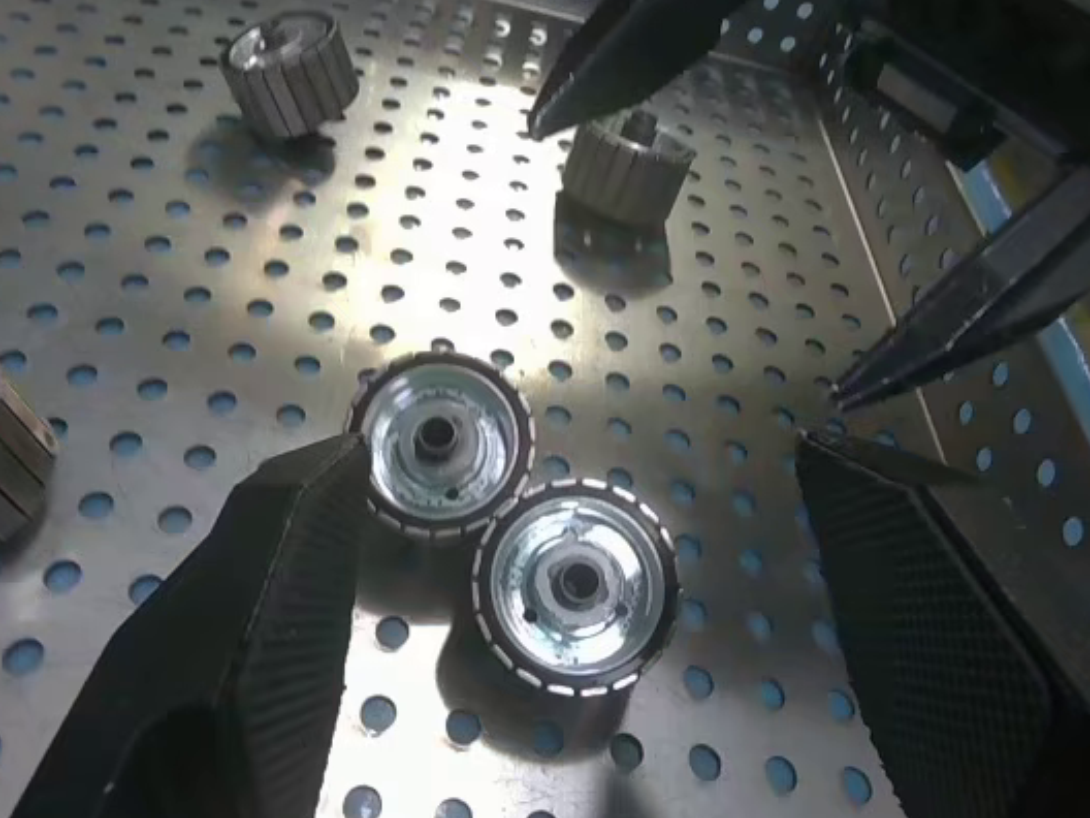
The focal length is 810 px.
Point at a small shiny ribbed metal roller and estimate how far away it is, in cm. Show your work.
Pixel: (287, 69)
Endpoints: (268, 21), (315, 131)
Apparent span = sqrt((315 - 268)**2 + (131 - 21)**2) = 120 px
Physical span ~ 3.3 cm
Distance from the camera = focal length * physical span / apparent span = 810 * 3.3 / 120 = 22.3 cm
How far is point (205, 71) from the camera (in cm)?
25.4
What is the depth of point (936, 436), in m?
0.215
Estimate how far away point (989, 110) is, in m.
0.153
